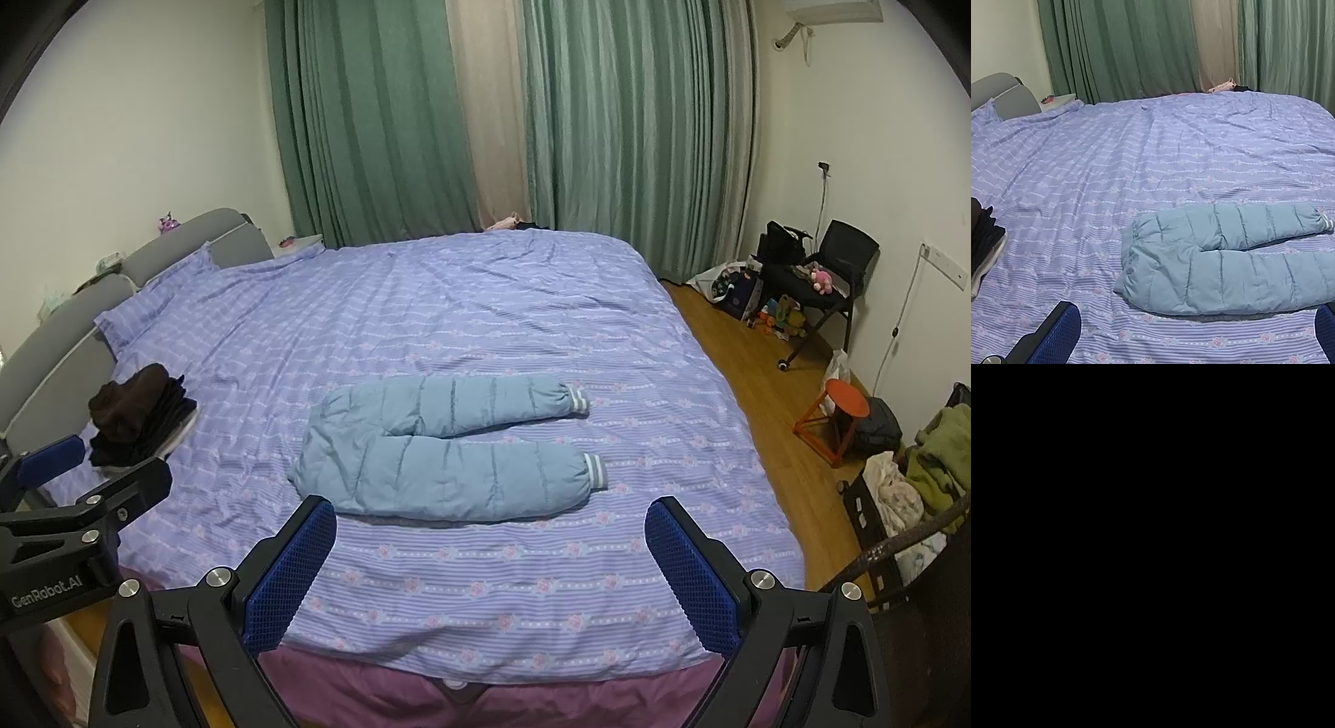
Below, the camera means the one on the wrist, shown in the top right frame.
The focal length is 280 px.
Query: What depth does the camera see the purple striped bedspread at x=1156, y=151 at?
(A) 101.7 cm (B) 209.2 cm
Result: (A)
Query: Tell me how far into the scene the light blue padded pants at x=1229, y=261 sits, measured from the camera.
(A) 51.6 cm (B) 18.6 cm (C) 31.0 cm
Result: (A)
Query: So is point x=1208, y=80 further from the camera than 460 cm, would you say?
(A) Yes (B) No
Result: (B)
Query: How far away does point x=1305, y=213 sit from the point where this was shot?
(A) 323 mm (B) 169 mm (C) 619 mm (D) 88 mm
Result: (C)
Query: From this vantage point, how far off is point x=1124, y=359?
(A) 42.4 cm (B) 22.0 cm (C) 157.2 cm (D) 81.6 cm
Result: (A)
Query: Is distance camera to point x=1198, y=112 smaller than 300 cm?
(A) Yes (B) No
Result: (A)
